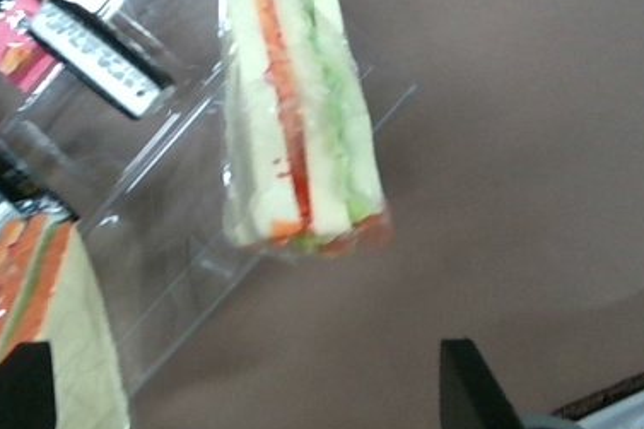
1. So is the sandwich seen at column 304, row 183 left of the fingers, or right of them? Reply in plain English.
Right, judging by the image.
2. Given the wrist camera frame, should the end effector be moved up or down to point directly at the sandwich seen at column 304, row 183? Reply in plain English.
Head up to aim at the sandwich seen at column 304, row 183.
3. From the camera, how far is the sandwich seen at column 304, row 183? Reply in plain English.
22.9 cm.
